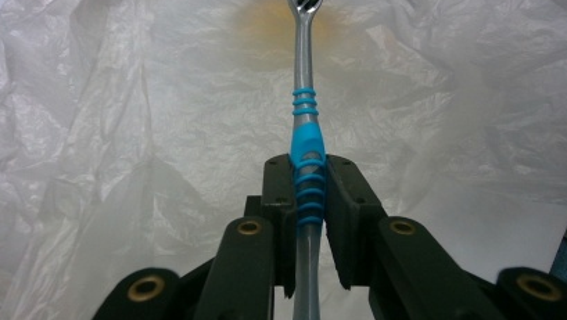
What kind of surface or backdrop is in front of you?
Crinkled, translucent plastic sheeting
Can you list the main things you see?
Black gripper fingers, a grey and blue handled item, plastic sheeting
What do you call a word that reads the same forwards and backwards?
It is called a palindrome.
which is nearer, the blue ribbed rubber grip at <307, 141> or point <7, 10>
Answer in a sentence.
Between the blue ribbed rubber grip at <307, 141> and point <7, 10>, the one that comes first in depth is the blue ribbed rubber grip at <307, 141>.
Give me the range from the camera to point <369, 72>. (in inches) Answer in a sentence.
The depth at point <369, 72> is 10.3 in.
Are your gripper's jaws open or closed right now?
They are closed around a slim handle.
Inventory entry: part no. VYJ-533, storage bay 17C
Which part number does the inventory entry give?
VYJ-533
